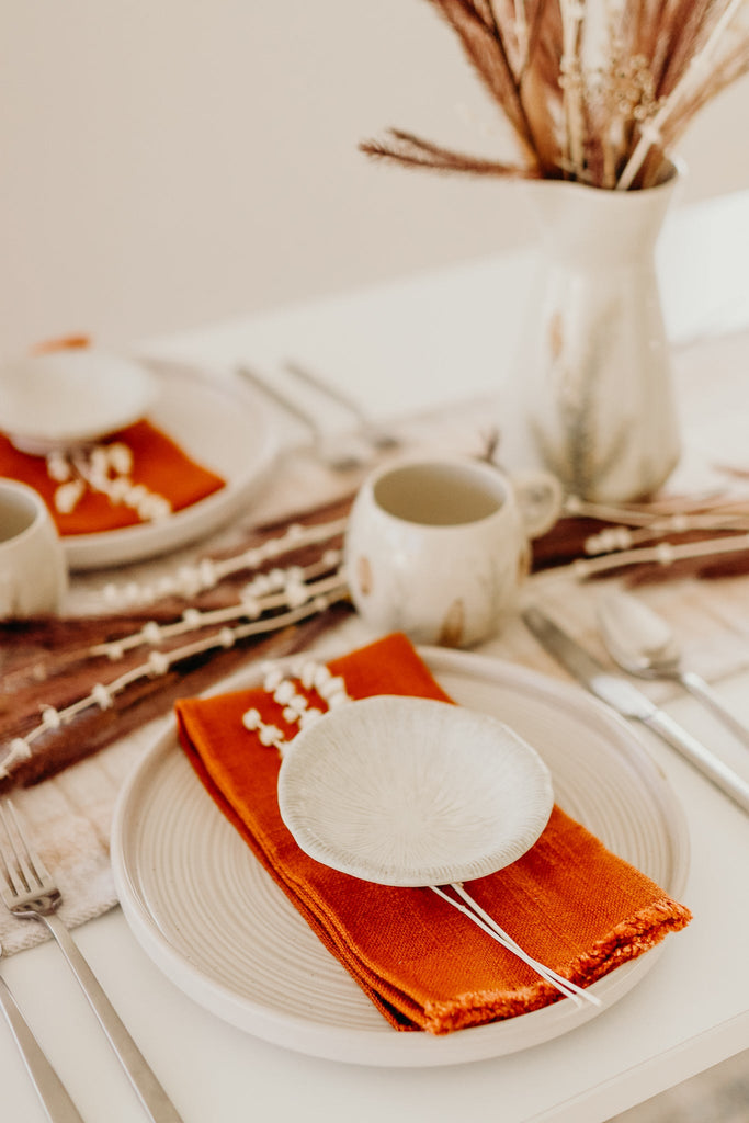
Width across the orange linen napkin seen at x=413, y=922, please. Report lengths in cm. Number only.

13.4

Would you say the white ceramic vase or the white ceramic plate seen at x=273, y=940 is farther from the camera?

white ceramic vase

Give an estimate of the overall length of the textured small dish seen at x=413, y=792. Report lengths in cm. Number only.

12.7

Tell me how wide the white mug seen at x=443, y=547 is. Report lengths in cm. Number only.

10.7

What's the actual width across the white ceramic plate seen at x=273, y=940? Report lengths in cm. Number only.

25.1

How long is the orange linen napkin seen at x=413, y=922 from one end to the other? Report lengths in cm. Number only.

21.2

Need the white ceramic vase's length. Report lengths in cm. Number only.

18.6

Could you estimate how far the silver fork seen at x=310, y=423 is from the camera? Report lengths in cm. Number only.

118.9

